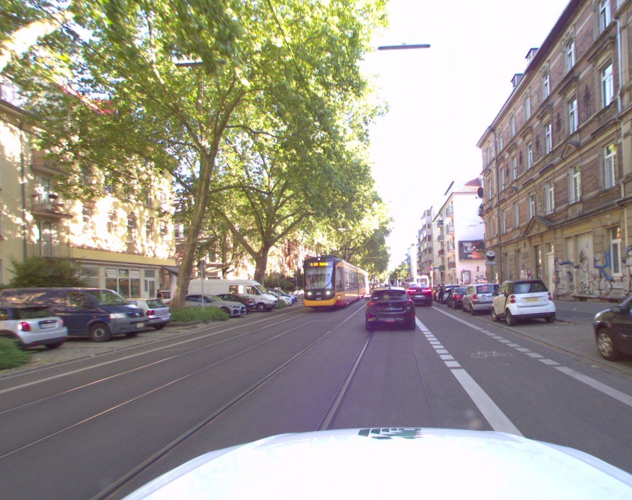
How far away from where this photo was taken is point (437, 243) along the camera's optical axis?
74.0 meters

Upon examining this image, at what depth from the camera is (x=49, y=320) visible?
13.3 metres

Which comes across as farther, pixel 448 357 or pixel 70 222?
pixel 70 222

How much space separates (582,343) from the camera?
766cm

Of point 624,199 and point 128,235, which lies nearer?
point 624,199

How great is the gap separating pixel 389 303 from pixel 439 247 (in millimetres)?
62368

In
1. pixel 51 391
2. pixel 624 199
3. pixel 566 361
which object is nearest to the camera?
pixel 566 361

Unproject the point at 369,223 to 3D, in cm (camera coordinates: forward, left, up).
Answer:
(5624, -819, 373)

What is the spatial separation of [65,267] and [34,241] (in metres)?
2.64

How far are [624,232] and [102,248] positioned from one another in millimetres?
34450

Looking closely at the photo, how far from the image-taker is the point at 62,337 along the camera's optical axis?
1351 centimetres

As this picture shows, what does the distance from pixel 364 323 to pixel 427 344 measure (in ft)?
19.9

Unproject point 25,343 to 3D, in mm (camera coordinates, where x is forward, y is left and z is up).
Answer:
(12412, 8029, -2688)

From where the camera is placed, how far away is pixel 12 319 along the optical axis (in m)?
12.6

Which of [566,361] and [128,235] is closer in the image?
[566,361]

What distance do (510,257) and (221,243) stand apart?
3278cm

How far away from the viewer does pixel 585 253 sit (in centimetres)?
1825

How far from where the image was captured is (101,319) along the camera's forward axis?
588 inches

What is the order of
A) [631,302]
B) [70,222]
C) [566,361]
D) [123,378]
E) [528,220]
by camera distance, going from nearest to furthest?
1. [631,302]
2. [566,361]
3. [123,378]
4. [528,220]
5. [70,222]

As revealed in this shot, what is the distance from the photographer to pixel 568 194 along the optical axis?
1947cm

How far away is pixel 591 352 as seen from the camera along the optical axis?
6.68 metres

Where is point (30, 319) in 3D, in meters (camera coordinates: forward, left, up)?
(12.73, 8.07, -2.07)

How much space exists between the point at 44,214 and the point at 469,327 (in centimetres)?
2724
